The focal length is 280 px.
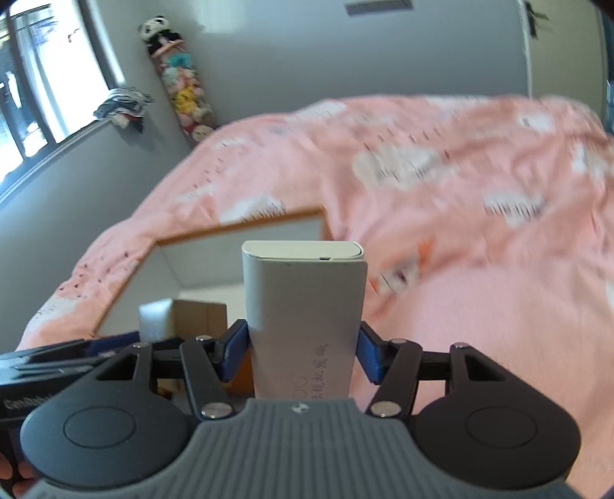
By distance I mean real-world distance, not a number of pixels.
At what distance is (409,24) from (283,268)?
191.1 centimetres

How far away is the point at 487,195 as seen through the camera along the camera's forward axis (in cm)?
40.3

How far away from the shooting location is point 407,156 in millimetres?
556

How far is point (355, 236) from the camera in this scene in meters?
0.43

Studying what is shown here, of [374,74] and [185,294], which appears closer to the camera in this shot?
[185,294]

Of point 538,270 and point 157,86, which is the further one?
point 157,86

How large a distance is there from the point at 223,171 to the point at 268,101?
131.3 cm

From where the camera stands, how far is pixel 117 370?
69mm

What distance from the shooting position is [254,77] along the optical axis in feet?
5.66

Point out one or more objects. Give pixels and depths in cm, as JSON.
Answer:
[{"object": "upright white case", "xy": [305, 307], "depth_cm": 11.6}]

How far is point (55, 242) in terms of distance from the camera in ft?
3.56

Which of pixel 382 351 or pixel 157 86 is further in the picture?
pixel 157 86

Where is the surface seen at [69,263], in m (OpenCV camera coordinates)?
(-1.231, 0.011, 1.170)

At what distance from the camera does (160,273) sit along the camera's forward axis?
447 millimetres

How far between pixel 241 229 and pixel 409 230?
23.9 cm

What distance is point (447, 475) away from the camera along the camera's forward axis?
0.117ft

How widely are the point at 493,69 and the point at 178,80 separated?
2.14 metres

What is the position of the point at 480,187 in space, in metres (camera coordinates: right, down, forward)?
(0.319, -0.131, 0.431)
